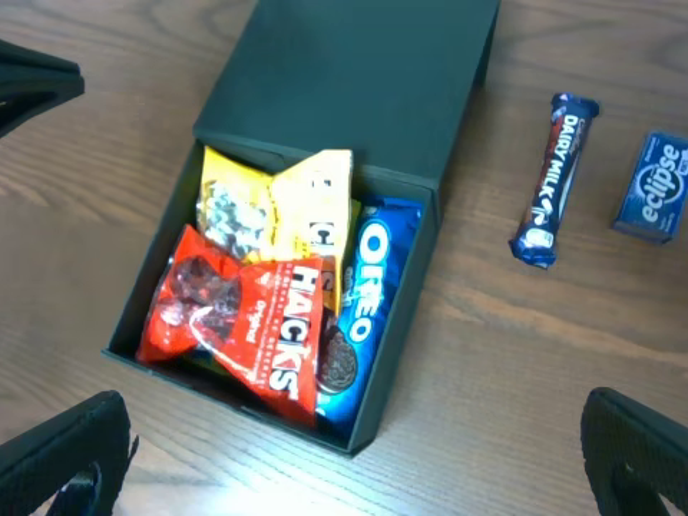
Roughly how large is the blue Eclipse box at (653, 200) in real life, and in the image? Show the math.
Real span: about 8.1 cm
Opposite edges: (642, 236), (675, 136)
Span in pixels = sqrt((675 - 642)^2 + (236 - 136)^2) = 105 px
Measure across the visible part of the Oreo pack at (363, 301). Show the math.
Real span: about 17.0 cm
Opposite edges: (325, 428), (395, 198)
Span in pixels = sqrt((395 - 325)^2 + (428 - 198)^2) = 240 px
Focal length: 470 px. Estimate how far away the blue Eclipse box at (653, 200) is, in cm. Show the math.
Distance = focal length * real span / span in pixels = 470 * 8.1 / 105 = 36.3 cm
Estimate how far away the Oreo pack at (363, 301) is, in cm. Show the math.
Distance = focal length * real span / span in pixels = 470 * 17.0 / 240 = 33.3 cm
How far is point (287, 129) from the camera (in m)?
0.348
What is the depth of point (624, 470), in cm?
7.9
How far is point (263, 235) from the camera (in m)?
0.349
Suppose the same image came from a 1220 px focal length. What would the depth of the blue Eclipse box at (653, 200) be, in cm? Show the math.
Distance = focal length * real span / span in pixels = 1220 * 8.1 / 105 = 94.1 cm
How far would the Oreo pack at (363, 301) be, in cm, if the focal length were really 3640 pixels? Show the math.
Distance = focal length * real span / span in pixels = 3640 * 17.0 / 240 = 257.8 cm
